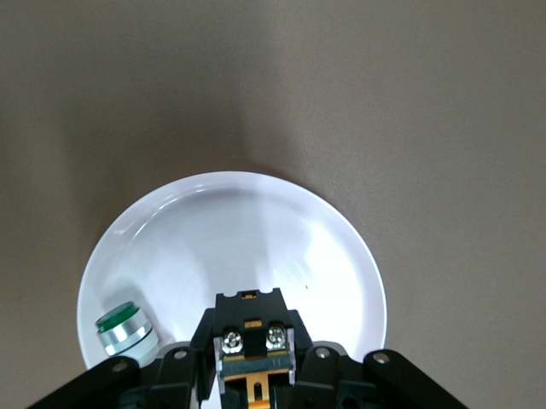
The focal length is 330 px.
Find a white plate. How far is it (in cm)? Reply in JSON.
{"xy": [207, 234], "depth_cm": 20.2}
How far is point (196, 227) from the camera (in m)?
0.200
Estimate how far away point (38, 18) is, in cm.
18.6
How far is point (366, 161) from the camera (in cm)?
20.4
